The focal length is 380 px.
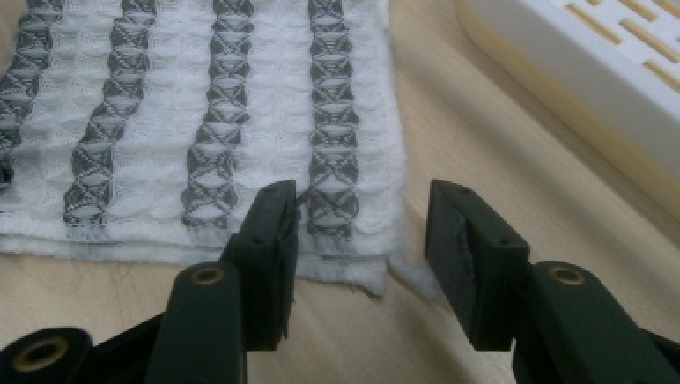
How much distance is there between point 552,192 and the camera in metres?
0.12

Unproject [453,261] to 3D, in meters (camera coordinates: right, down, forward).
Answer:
(0.023, 0.014, 0.080)

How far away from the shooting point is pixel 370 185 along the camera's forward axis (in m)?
0.11

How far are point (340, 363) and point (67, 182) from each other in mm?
97

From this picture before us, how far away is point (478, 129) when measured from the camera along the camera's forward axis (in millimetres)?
127

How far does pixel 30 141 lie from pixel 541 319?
146mm

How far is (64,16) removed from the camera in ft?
0.46

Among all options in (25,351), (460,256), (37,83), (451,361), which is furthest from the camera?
(37,83)

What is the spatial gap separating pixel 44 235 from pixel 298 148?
0.255ft

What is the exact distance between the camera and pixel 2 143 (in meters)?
0.12

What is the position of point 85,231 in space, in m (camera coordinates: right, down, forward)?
(-0.073, 0.011, 0.107)

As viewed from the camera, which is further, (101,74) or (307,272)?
(101,74)

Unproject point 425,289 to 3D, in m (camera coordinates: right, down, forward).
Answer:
(0.023, 0.027, 0.106)

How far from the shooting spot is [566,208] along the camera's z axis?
4.59 inches

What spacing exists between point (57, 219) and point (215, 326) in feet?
0.28

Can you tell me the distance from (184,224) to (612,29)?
0.15 m

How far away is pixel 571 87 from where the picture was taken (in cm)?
12.0

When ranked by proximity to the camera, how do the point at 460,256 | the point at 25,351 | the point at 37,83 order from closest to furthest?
1. the point at 25,351
2. the point at 460,256
3. the point at 37,83

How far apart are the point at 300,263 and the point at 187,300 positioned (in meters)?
0.05

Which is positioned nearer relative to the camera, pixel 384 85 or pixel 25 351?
pixel 25 351

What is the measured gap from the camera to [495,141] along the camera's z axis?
0.412 ft

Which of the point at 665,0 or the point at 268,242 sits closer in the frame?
the point at 268,242

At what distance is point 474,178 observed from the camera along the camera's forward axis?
120mm
